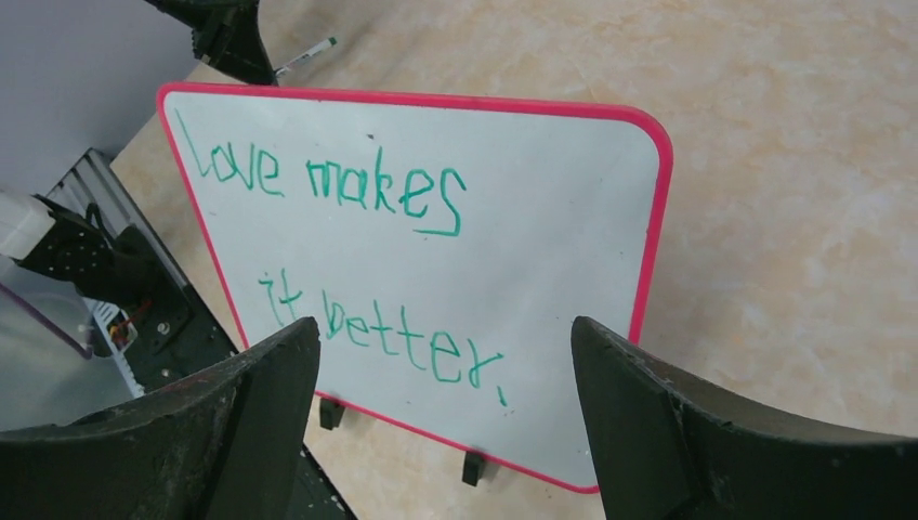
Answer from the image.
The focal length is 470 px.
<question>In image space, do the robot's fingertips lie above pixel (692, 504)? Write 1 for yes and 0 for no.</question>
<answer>1</answer>
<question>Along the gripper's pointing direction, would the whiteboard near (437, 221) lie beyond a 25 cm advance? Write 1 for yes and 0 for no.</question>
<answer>0</answer>
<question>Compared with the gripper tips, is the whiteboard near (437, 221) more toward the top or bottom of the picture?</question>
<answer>top</answer>
